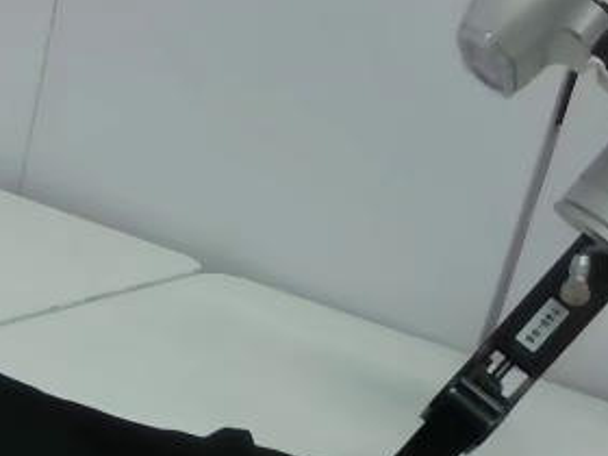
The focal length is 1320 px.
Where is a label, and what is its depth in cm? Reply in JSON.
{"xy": [543, 324], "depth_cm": 49.5}
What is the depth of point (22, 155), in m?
0.96
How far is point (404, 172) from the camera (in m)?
0.83
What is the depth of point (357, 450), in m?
0.63
